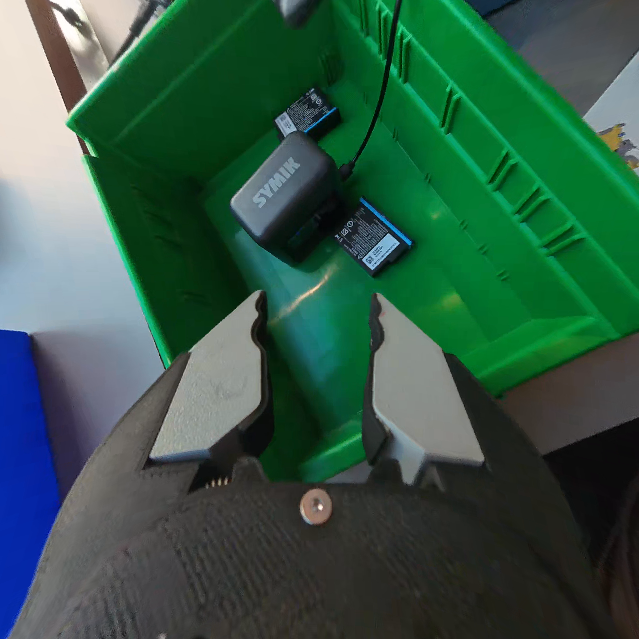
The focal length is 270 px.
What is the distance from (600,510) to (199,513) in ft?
1.209

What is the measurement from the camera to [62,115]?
232mm

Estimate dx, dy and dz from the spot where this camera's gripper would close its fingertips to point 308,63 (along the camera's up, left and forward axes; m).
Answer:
(0.195, 0.009, 0.068)

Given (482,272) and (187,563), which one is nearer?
(187,563)

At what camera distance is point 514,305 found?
0.189 metres

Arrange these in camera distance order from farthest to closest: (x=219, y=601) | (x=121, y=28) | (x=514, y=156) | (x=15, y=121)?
(x=121, y=28), (x=15, y=121), (x=514, y=156), (x=219, y=601)

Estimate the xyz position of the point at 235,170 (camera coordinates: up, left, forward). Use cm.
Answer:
(14.5, 8.2, 26.2)

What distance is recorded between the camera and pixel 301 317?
23.2 cm

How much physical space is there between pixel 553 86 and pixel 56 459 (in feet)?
1.497

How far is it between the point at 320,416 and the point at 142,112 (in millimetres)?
268

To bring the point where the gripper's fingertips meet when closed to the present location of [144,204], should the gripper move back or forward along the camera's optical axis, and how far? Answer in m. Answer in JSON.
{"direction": "forward", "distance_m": 0.048}

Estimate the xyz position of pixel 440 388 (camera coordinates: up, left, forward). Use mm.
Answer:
(-20, -36, 79)

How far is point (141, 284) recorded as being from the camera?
15.6 cm

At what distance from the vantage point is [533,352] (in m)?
0.144

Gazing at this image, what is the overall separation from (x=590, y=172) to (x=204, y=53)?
0.785 ft

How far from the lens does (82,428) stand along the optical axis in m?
0.196

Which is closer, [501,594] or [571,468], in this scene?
[501,594]

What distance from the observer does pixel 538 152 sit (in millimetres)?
117

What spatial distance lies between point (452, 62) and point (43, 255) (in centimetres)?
32.1

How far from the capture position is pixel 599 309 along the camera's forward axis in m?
0.133

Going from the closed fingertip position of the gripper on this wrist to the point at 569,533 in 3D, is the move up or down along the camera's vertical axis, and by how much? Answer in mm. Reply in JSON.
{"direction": "down", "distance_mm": 55}

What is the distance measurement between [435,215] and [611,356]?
148mm

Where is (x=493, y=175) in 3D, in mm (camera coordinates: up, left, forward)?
(79, -96, 147)

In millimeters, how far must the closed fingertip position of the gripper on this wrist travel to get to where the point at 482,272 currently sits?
129

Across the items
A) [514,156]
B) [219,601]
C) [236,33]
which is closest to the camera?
[219,601]

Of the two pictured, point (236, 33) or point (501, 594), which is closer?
point (501, 594)

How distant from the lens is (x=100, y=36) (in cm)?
33.4
